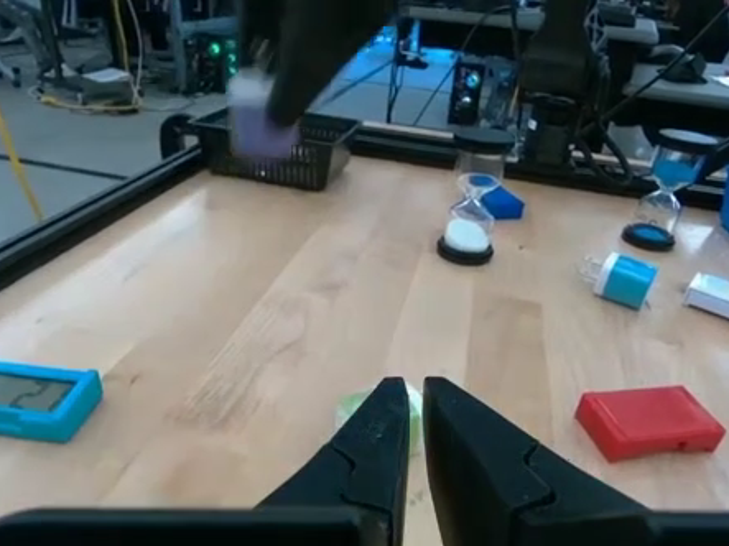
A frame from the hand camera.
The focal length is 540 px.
- wondering how long the red block is
Answer in centimetres. Leave out the unit.
= 6.5
- Could you estimate how far the hourglass at pixel <683, 147> is from the camera? Answer in centimetres. Leave out the unit.
= 44.4
- Let me check the distance from the red block at pixel <640, 421> to the hourglass at pixel <683, 147>. Answer in centimetres. Leave out the unit.
= 29.5
